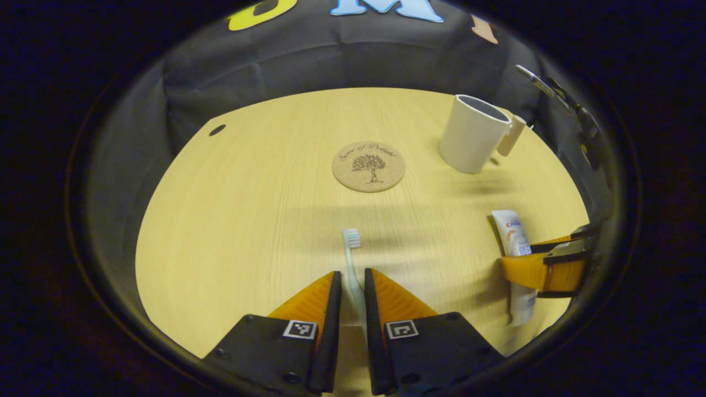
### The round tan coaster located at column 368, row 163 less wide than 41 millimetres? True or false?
False

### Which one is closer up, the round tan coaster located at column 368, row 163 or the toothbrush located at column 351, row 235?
It looks like the toothbrush is nearer.

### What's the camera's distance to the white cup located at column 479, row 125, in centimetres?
The camera is 14.2 centimetres from the white cup located at column 479, row 125.

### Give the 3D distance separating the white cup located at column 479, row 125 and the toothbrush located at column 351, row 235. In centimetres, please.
I get 20.0 centimetres.

